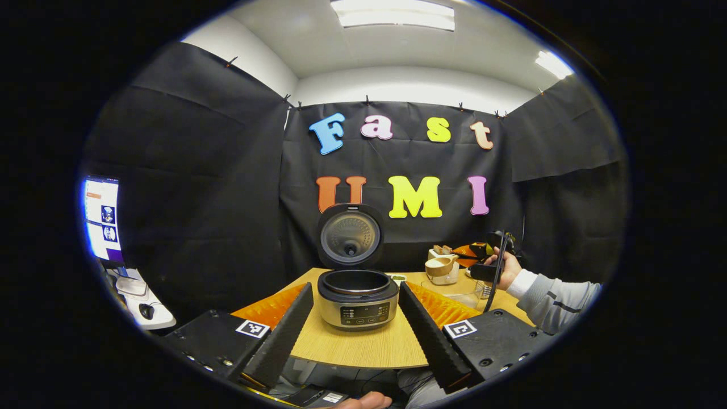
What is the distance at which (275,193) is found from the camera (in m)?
1.035

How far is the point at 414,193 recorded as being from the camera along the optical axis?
104.6 cm

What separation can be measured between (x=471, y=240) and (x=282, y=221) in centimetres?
121.1

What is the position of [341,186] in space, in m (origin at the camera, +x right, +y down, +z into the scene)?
(-0.123, -0.145, 1.092)

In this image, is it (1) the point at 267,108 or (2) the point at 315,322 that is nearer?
(2) the point at 315,322

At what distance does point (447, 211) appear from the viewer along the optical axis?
100.8cm

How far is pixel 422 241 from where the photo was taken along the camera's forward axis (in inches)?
39.61

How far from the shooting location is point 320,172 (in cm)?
111.2

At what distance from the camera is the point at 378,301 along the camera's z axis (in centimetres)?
36.3

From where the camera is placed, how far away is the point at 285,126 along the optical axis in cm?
112.7

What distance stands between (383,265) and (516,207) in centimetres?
99.5

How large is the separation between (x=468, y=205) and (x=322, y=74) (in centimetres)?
222.1

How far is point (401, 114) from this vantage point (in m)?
1.106

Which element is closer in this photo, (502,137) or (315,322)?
(315,322)

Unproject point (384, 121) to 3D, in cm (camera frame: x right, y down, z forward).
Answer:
(15.8, -66.9, 111.4)

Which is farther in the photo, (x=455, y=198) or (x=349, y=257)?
(x=455, y=198)

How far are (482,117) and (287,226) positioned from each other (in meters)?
1.710

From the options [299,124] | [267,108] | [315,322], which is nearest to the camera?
[315,322]

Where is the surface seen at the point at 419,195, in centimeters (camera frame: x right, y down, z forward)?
(34.3, -8.1, 104.1)

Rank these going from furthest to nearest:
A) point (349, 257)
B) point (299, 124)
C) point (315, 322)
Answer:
point (299, 124) > point (349, 257) > point (315, 322)

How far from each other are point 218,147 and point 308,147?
61.9cm

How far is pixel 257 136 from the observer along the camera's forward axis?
0.876m

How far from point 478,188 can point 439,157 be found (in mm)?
341
